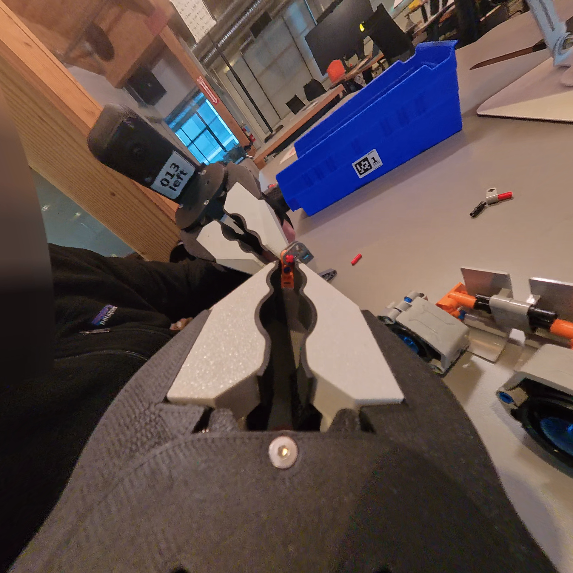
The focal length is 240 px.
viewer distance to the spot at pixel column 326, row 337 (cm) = 8.2
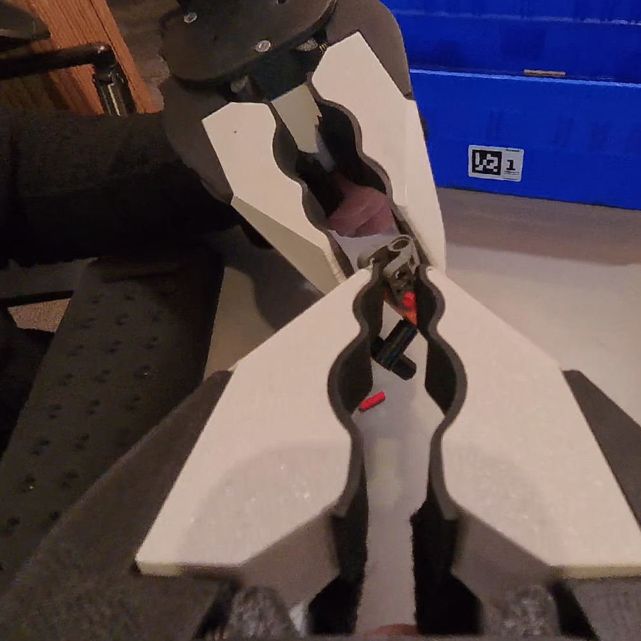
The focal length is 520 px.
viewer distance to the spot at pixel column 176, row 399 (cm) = 32.4
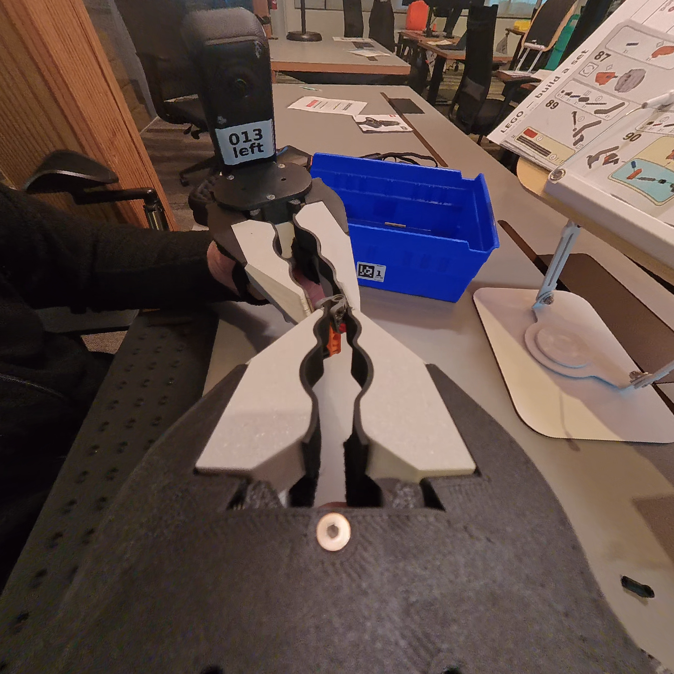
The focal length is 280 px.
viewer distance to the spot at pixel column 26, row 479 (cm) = 22.3
